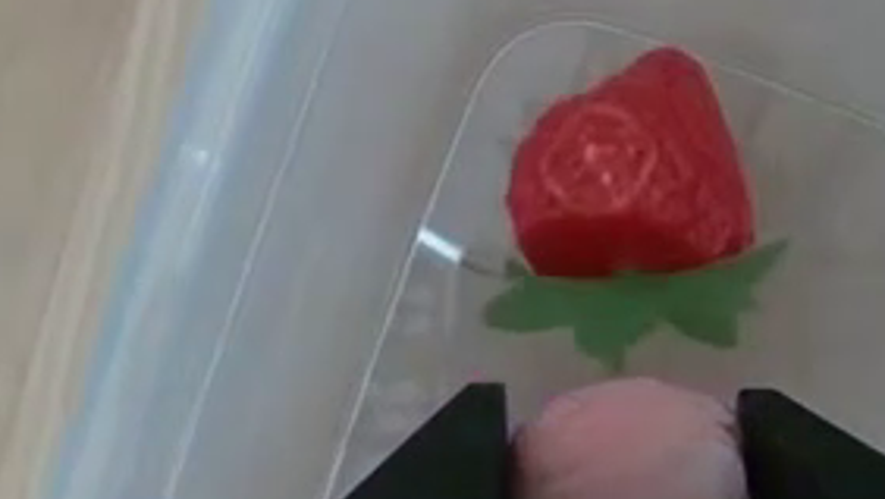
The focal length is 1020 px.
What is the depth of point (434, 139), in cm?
15.0
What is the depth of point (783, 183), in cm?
14.9
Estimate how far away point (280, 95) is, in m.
0.151
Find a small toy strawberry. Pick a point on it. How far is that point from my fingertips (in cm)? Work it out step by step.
Where the fingertips would meet: pixel (639, 444), depth ≈ 11.0 cm
Small toy strawberry: pixel (632, 196), depth ≈ 12.3 cm
Forward = object depth − fingertip depth = 12.3 − 11.0 = 1.3 cm
Right of the fingertips ≈ 0.0 cm
Down from the fingertips ≈ -2.8 cm
Distance = √(forward² + right² + down²) = √(1.3² + 0.0² + (-2.8)²) = 3.1 cm
